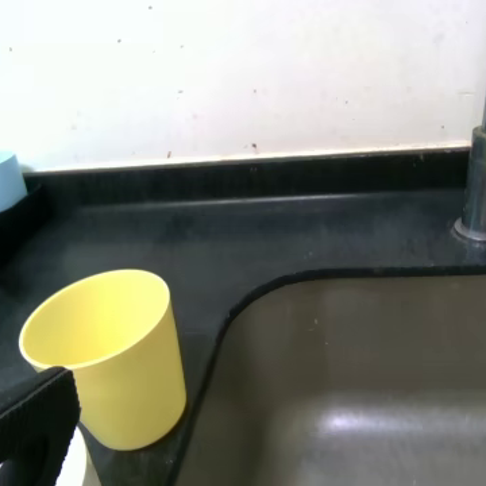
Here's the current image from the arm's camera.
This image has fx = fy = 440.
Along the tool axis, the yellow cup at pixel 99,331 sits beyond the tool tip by 116 millimetres.
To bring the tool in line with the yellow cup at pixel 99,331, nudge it left.
